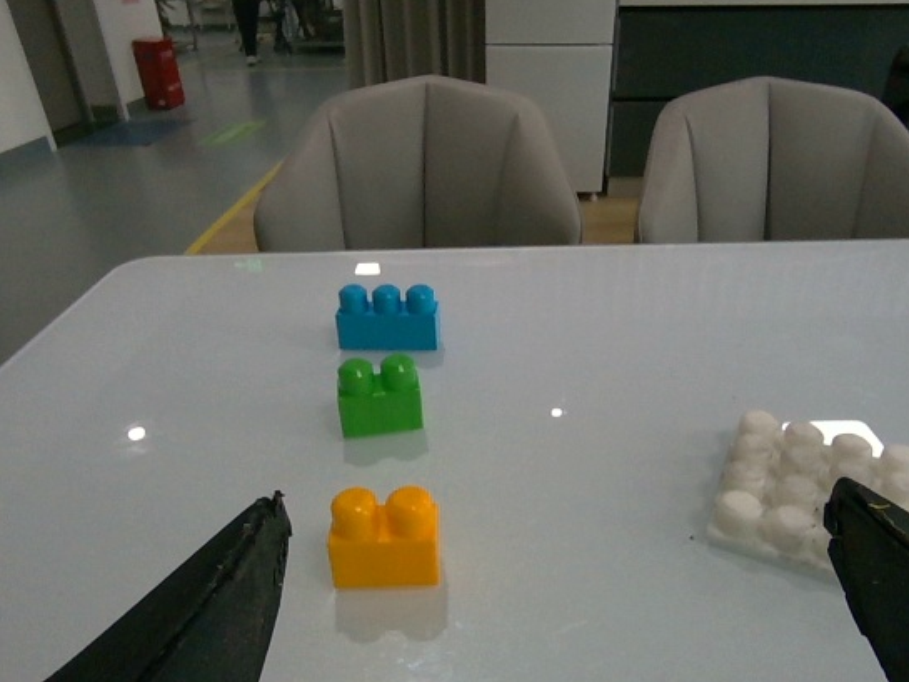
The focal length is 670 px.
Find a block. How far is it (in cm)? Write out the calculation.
Pixel: (381, 544)
Edges: (327, 537), (437, 537)
Span in the image = 437 − 327 = 110 px
Actual span ≈ 6.3 cm
Distance = focal length × actual span ÷ span in the image = 670 × 6.3 ÷ 110 = 38.4 cm
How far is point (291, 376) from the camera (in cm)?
61.2
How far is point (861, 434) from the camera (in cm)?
52.2
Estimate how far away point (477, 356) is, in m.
0.64
